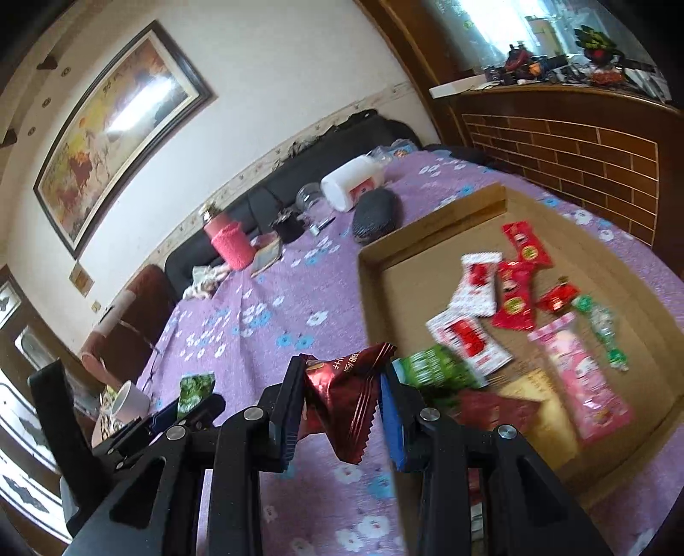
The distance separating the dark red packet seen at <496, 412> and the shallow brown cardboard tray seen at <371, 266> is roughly 22.4 cm.
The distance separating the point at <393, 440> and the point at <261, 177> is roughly 178.7 cm.
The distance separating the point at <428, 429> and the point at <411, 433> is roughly 0.5 cm.
